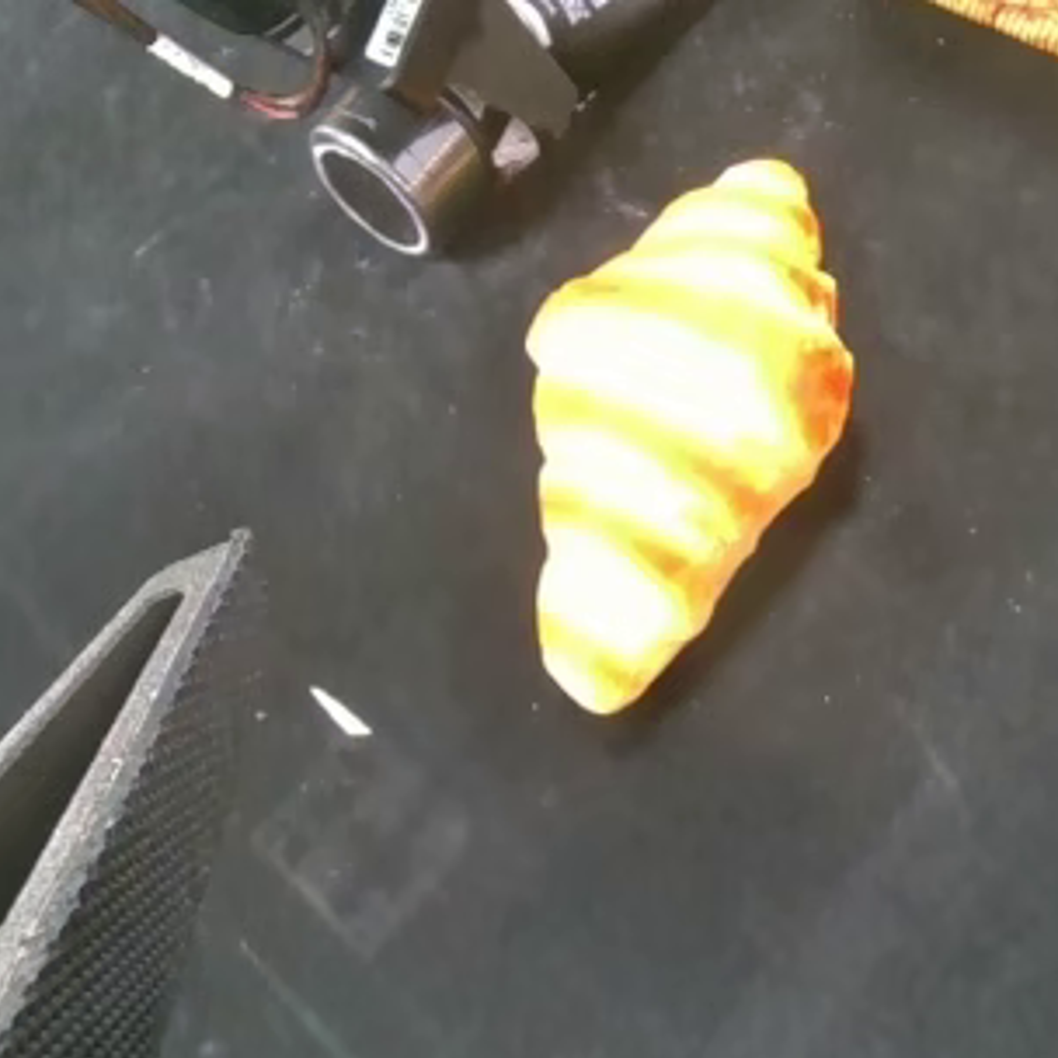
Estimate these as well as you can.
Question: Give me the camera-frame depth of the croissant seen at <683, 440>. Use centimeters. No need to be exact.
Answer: 27 cm

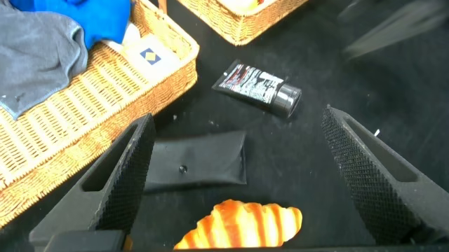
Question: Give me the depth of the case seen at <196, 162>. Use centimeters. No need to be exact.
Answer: 28 cm

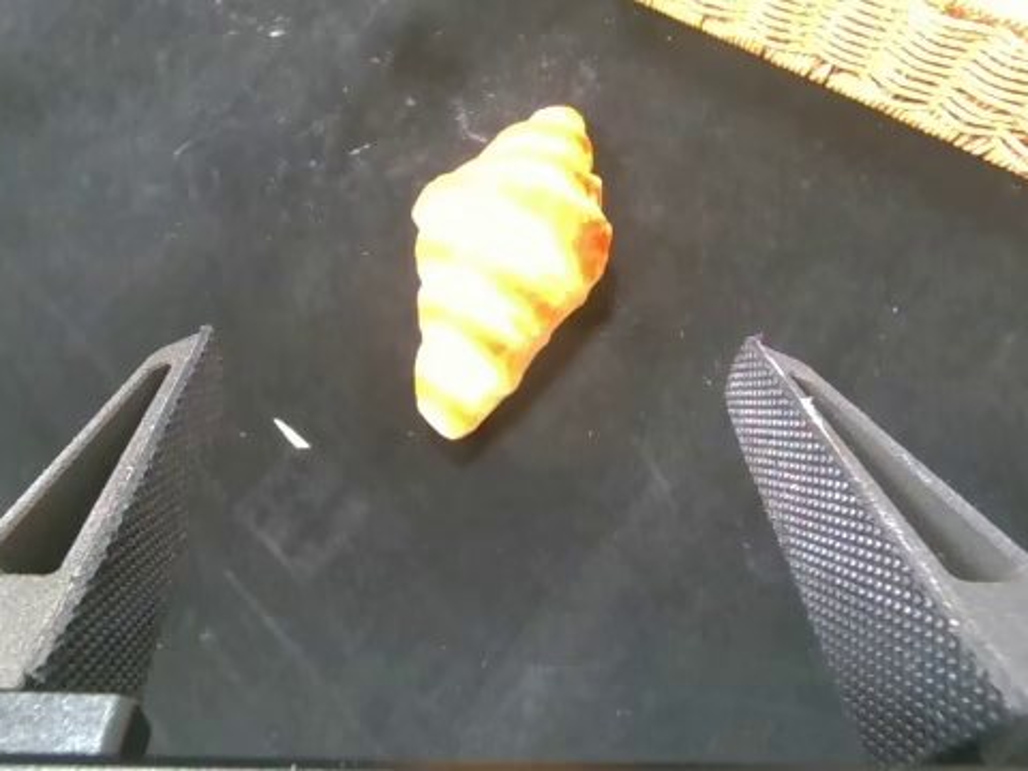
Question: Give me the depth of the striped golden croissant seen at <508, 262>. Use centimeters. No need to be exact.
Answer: 27 cm

